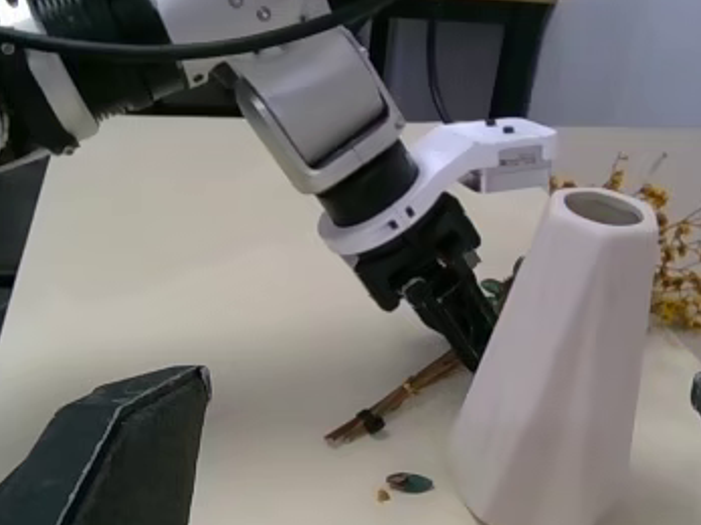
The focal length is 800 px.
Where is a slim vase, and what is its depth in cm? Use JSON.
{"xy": [564, 362], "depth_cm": 30.1}
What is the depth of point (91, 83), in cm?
30.6
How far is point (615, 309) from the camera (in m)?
0.294
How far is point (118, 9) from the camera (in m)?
0.300
